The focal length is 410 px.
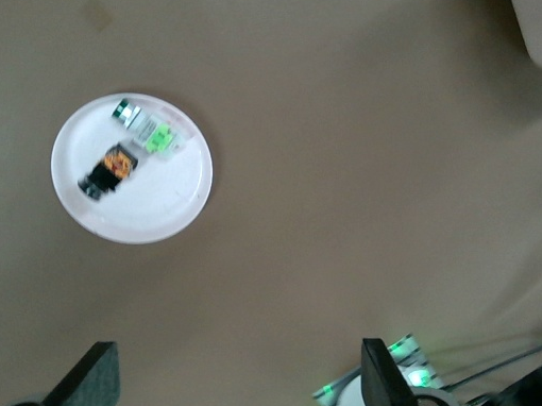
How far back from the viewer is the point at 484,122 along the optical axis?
0.578 meters

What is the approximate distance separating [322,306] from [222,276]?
167mm

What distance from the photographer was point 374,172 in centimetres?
57.4

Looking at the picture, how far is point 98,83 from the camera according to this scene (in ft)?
1.529

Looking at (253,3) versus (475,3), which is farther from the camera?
(475,3)

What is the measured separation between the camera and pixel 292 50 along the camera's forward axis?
1.618 feet

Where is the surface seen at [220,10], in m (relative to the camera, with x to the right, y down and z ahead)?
(-0.058, -0.220, 0.462)

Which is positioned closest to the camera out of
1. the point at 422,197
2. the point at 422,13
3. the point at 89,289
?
the point at 422,13

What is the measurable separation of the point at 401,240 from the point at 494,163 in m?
0.178

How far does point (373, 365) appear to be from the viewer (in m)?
0.131

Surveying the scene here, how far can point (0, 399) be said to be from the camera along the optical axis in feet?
1.941

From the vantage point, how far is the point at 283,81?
50.4 cm

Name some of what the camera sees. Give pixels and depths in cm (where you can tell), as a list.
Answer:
- small clear-and-green component [161,131]
- pink plate [154,213]: 53.3 cm
- orange switch [108,169]: 48.6 cm

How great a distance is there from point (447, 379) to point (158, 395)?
509mm

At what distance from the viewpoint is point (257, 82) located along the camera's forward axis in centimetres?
49.9

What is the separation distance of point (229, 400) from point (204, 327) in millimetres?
151

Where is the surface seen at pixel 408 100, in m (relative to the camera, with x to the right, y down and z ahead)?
(0.183, -0.137, 0.545)

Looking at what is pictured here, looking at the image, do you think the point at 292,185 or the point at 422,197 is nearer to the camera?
the point at 292,185
